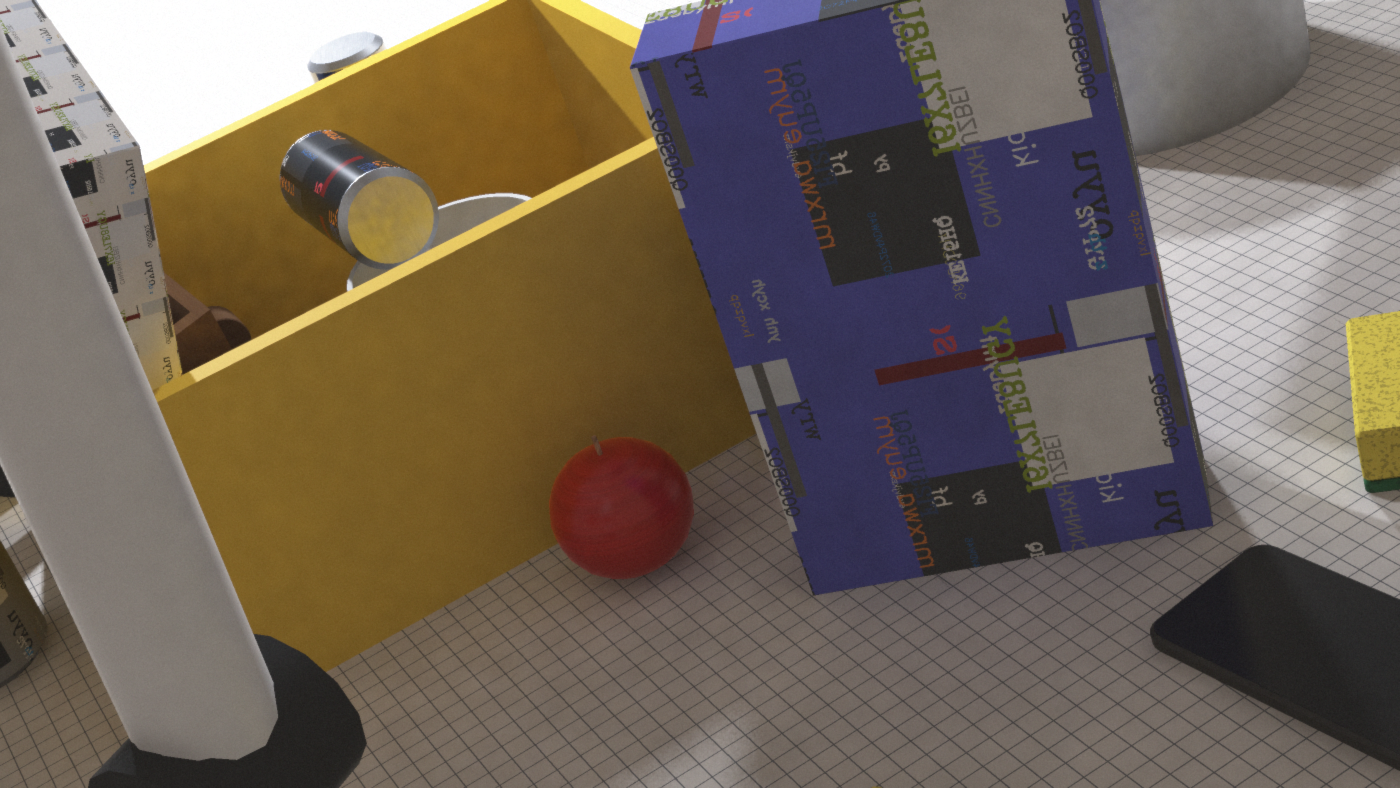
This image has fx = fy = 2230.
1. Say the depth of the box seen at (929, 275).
92.8 centimetres
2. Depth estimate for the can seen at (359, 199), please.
112.2 centimetres
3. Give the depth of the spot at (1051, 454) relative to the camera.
96.9 centimetres
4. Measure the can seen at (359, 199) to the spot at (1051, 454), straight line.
37.9 centimetres
